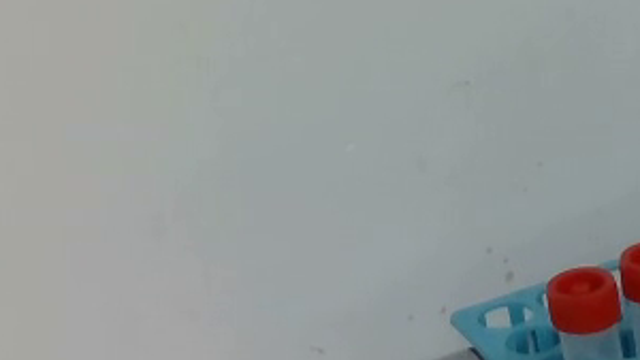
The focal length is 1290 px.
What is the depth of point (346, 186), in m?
0.638
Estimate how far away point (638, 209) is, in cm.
70.4
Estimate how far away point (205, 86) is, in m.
0.601
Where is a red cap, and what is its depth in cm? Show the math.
Pixel: (585, 297)
Opposite edges: (548, 305), (620, 296)
Size in pixels = √((620 - 548)² + (305 - 296)²) = 73 px
Real size ≈ 2.8 cm
Depth = focal length × real size / size in pixels = 1290 × 2.8 / 73 = 49.5 cm
